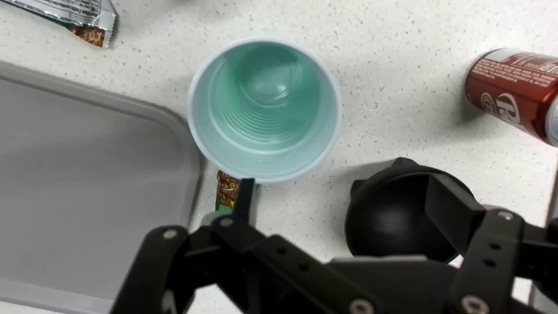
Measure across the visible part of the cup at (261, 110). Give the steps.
Physical size: about 9.2 cm
Edges: (187, 110), (341, 110)
Size in the image = 341 - 187 = 154 px
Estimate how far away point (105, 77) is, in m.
0.297
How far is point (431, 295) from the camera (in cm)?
8.1
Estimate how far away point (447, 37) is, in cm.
28.4
